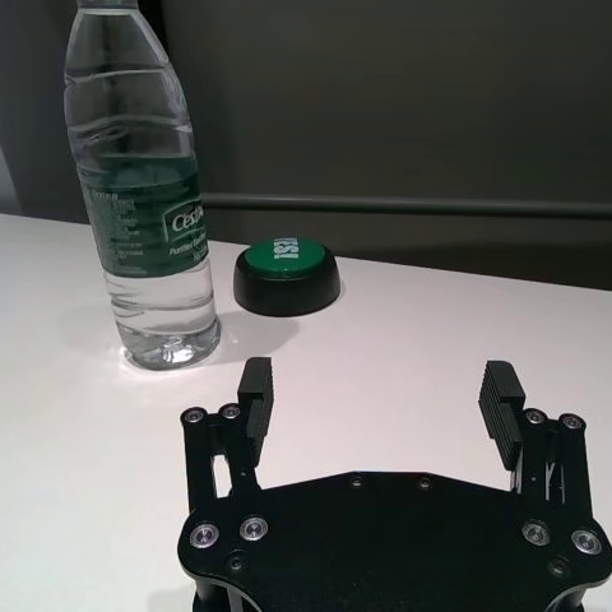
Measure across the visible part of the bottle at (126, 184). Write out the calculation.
True size: about 5.9 cm
Endpoints: (82, 192), (197, 173)
Apparent size = sqrt((197 - 82)^2 + (192 - 173)^2) = 117 px
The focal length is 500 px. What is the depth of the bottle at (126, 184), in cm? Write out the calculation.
Distance = focal length * true size / apparent size = 500 * 5.9 / 117 = 25.2 cm
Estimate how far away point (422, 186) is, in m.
0.86
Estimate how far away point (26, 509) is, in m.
0.22
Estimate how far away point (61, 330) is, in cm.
35.1
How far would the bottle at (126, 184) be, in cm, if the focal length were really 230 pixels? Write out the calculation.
Distance = focal length * true size / apparent size = 230 * 5.9 / 117 = 11.6 cm
